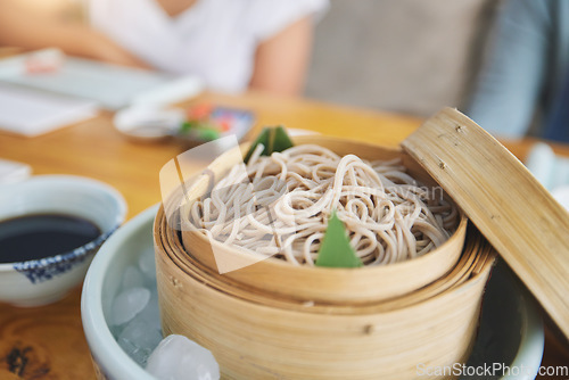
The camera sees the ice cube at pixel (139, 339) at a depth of 40.3 cm.
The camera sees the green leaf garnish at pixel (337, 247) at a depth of 35.0 cm.
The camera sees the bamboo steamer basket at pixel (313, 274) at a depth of 33.3 cm.
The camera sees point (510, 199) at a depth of 36.5 cm.
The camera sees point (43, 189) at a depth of 50.9 cm.
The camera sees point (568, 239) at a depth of 35.7 cm.
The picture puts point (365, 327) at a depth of 32.9 cm.
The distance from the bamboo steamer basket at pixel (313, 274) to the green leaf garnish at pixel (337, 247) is 2.5 cm.
